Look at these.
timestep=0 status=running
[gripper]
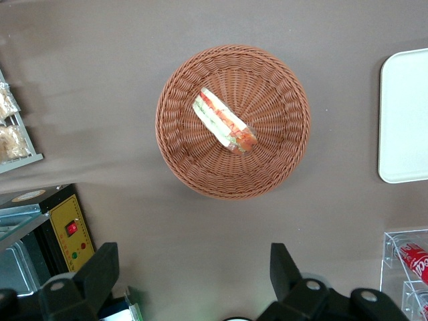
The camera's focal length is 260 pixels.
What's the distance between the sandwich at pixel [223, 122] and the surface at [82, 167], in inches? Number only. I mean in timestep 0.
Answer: 14.0
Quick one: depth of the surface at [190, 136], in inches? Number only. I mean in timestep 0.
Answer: 21.5
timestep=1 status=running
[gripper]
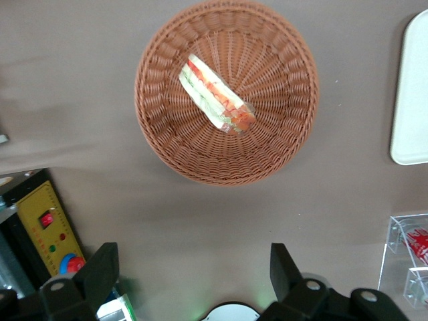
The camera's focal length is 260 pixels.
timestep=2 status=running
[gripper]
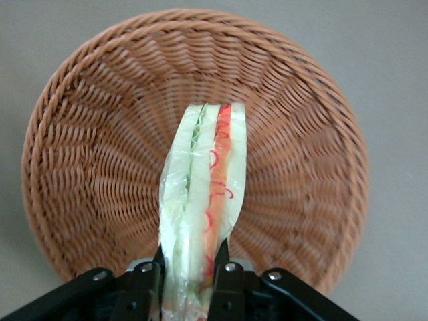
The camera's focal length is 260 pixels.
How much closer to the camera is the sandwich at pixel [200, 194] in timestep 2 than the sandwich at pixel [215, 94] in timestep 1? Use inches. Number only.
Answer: 8.8
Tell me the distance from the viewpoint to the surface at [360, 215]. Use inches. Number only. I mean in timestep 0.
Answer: 23.2
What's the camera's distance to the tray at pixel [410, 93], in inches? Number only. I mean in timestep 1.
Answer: 18.0
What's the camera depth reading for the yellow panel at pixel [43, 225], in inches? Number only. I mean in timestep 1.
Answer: 19.1
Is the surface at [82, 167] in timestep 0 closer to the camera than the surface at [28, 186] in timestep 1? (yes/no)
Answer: no
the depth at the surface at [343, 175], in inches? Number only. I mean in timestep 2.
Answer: 8.3
